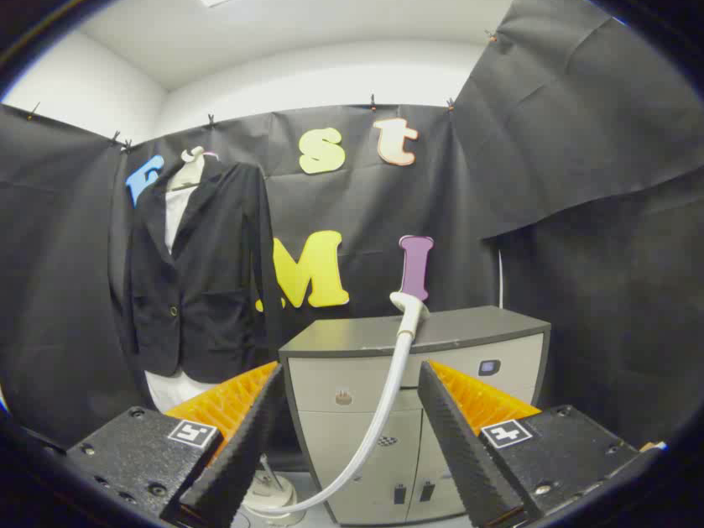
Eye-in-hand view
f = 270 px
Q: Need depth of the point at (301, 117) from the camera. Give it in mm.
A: 1042 millimetres
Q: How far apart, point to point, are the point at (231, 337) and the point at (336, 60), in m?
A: 1.864 metres
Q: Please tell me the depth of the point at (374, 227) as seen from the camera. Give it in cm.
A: 100.2 centimetres
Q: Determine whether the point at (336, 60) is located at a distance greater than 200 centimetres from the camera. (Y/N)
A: N
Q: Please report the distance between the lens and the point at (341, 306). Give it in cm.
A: 99.1 centimetres
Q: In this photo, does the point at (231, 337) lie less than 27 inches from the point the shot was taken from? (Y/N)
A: Y
